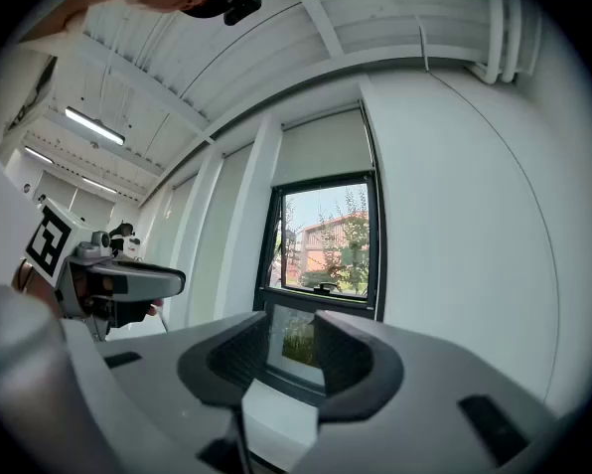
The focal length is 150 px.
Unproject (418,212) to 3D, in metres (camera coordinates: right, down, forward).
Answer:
(0.430, -0.087, 0.444)

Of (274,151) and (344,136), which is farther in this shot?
(274,151)

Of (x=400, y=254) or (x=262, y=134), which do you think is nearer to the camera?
(x=400, y=254)

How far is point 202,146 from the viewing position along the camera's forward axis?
1.73 meters

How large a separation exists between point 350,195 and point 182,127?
2.32 m

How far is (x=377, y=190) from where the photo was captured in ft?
2.48

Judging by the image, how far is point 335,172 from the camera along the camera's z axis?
885 millimetres

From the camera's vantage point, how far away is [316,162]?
0.98 metres

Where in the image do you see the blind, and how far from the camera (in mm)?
(322, 150), 985 mm

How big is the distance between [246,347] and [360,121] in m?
1.35

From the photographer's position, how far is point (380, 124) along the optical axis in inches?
23.65

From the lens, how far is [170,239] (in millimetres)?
1859

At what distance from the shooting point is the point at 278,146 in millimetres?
1204

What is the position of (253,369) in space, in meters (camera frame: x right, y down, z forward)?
(-0.027, 0.089, 0.079)

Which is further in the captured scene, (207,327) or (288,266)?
(288,266)

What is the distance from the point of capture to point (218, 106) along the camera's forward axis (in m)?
1.30

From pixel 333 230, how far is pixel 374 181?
412 millimetres

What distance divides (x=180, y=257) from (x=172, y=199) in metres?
1.92
